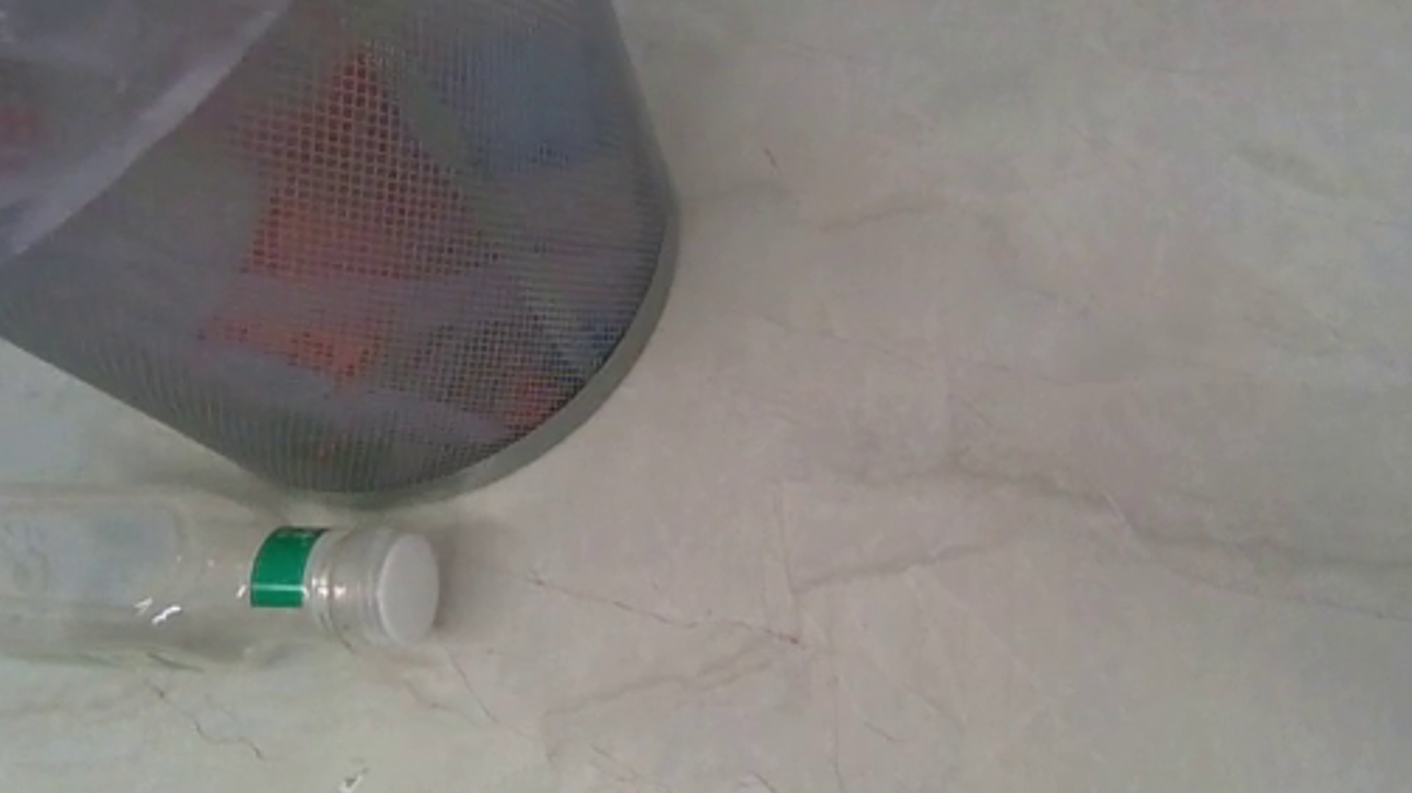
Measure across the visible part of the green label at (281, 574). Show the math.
Real size ≈ 2.6 cm
Endpoints: (271, 608), (295, 530)
Apparent size = √((295 - 271)² + (608 - 530)²) = 82 px
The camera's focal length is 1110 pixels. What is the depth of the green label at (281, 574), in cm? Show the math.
Distance = focal length · real size / apparent size = 1110 · 2.6 / 82 = 35.2 cm
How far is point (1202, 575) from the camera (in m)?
0.349
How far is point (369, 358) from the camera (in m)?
0.323
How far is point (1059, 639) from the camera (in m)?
0.350
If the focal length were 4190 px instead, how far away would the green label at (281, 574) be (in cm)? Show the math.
Distance = focal length · real size / apparent size = 4190 · 2.6 / 82 = 132.9 cm
